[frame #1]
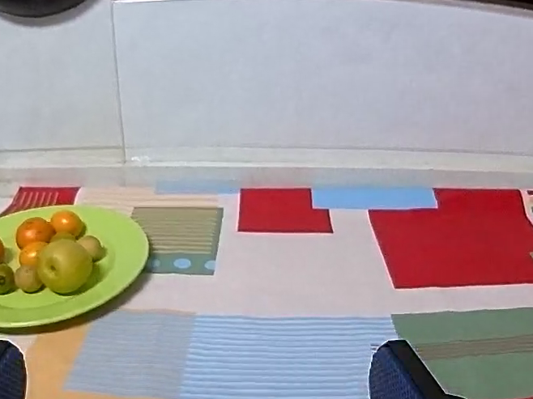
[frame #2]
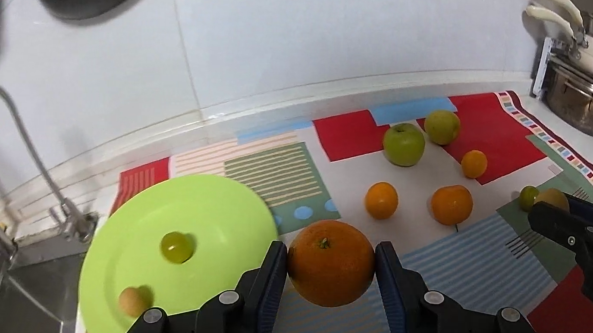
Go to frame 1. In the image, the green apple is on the left.
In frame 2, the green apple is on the right.
